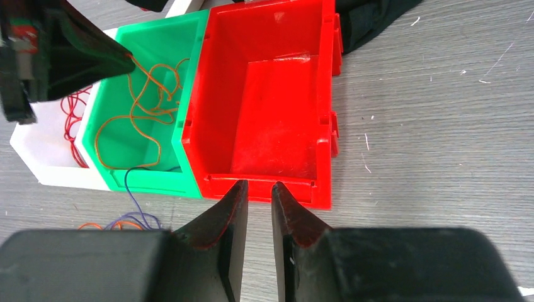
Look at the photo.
**Question:** What about the empty red bin at [271, 100], within 40 centimeters of the jaw tips? True or false?
**Answer:** True.

**Question:** Is the white bin at [38, 157] within a radius of 60 centimeters around the gripper fingertips? True or false?
**Answer:** True.

